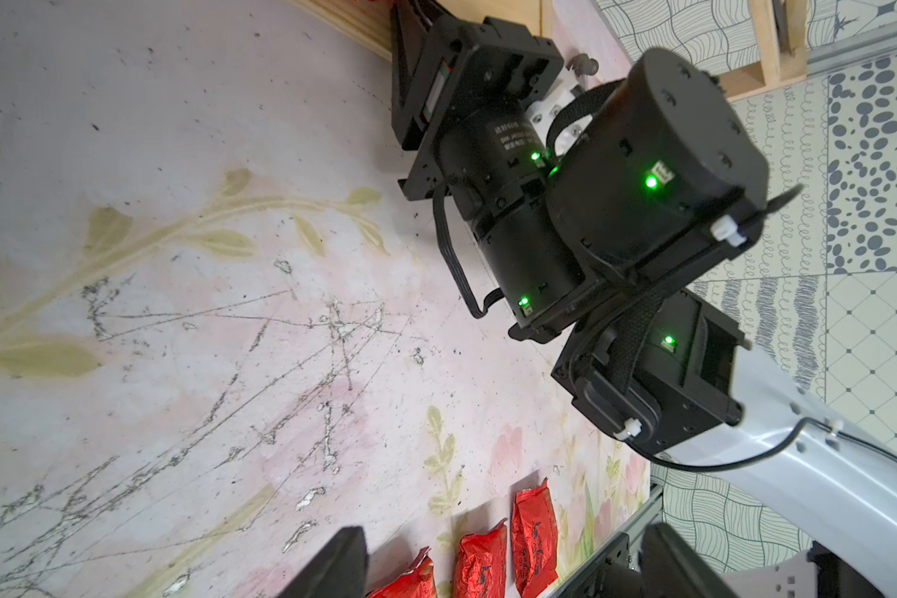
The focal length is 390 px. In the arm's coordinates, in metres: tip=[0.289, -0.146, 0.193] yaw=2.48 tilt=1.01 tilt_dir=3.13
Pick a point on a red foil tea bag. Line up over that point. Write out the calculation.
Red foil tea bag: at (482, 551)
Where the gripper would land: (243, 446)
Error right in the image ~ 0.173 m
Error up in the image ~ -0.107 m
Image right, in the arm's axes = (cos(yaw), sin(yaw)) = (cos(2.48), sin(2.48)) = (-0.789, 0.614)
Image up, in the arm's axes = (-sin(yaw), cos(yaw)) = (-0.614, -0.789)
Move = error right * image right + error up * image up = 0.173 * (-0.789, 0.614) + (-0.107) * (-0.614, -0.789) = (-0.071, 0.191) m
New position = tip + move = (0.289, -0.146) + (-0.071, 0.191) = (0.218, 0.045) m
Distance to move = sqrt((-0.071)**2 + 0.191**2) = 0.204 m
Lined up to begin with (within 0.02 m)? 0.204 >= 0.02, so no
